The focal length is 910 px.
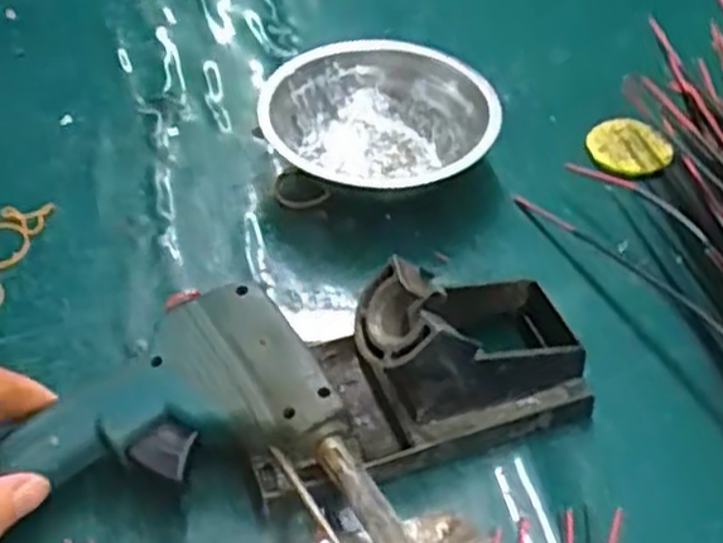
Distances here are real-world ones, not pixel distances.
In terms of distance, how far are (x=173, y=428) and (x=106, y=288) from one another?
0.114 m

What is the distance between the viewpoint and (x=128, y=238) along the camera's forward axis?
46.8cm

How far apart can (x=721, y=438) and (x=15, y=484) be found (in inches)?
11.35

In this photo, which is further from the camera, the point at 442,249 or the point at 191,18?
the point at 191,18

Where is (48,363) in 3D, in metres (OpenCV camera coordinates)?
(-0.144, 0.042, 0.416)

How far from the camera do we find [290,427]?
0.347 metres

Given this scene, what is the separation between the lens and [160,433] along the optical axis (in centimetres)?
35.5

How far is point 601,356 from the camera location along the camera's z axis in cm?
42.9

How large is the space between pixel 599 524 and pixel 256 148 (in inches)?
11.02

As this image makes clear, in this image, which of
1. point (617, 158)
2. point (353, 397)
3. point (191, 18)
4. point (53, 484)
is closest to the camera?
point (53, 484)

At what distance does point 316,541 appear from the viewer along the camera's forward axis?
1.133 feet

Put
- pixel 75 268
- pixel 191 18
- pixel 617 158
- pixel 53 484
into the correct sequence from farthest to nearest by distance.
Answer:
pixel 191 18
pixel 617 158
pixel 75 268
pixel 53 484

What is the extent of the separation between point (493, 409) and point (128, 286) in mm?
188

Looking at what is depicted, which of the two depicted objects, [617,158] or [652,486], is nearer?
[652,486]

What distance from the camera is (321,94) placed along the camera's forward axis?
529 mm

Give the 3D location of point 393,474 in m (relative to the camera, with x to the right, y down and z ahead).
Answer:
(0.013, 0.083, 0.374)

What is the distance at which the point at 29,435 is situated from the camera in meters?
0.353

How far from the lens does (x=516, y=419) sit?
1.256ft

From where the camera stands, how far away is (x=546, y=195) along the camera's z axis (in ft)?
1.620

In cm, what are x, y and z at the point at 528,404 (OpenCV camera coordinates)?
(7.0, 5.6, 38.6)

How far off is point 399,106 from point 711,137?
17.3 cm

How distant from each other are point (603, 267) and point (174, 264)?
21.4 centimetres
